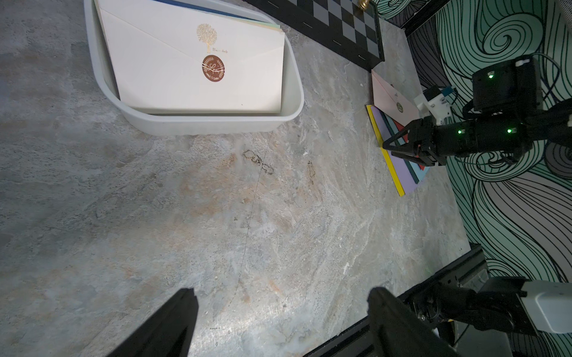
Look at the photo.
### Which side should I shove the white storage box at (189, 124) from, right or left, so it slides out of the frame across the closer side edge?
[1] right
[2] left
[1] right

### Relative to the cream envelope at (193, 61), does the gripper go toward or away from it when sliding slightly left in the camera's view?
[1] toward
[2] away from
[1] toward

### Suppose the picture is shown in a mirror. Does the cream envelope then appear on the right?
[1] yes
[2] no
[1] yes

